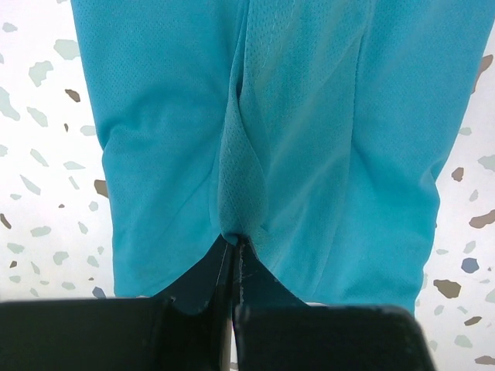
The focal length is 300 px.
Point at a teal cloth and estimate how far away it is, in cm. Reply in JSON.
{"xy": [289, 124], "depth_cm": 17.0}
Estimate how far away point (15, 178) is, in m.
0.220
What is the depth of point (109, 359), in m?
0.029
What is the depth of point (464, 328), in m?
0.256
